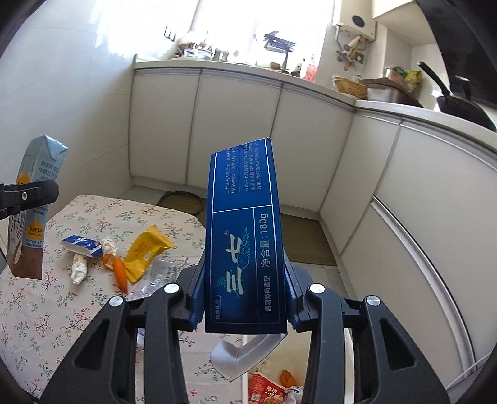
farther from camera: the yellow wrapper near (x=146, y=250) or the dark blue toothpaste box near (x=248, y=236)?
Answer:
the yellow wrapper
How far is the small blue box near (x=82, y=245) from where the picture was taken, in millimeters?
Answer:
296 millimeters
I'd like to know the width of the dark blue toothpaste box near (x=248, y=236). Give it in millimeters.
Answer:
39 millimeters
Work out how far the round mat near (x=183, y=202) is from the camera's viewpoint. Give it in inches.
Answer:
42.0 inches
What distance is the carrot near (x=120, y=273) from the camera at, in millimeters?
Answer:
298 millimeters
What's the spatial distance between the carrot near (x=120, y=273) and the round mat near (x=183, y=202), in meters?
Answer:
0.792 meters
